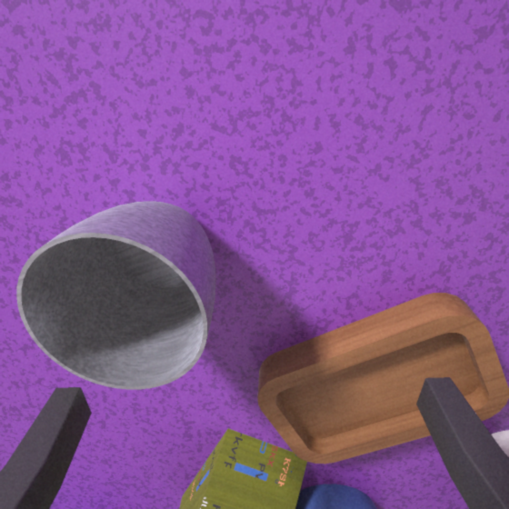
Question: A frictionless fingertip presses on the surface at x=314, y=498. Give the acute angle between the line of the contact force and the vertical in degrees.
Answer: About 76°.

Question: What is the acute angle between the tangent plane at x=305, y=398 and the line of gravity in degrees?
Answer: About 90°.

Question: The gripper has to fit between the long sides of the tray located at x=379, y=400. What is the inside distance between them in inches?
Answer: About 1.8 inches.

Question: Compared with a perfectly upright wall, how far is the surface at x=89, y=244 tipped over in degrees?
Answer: About 13°.

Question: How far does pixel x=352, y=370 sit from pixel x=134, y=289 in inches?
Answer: About 3.9 inches.

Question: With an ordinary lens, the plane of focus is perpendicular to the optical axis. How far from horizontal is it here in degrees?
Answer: About 27°.

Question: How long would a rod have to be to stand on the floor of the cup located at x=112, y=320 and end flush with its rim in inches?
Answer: About 1.8 inches.

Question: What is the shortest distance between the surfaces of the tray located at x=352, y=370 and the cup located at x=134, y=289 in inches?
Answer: About 1.9 inches.

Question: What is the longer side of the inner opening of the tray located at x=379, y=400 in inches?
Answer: About 3.2 inches.

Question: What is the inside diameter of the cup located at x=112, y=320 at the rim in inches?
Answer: About 1.9 inches.

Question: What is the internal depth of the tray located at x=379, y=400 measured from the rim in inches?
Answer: About 0.3 inches.

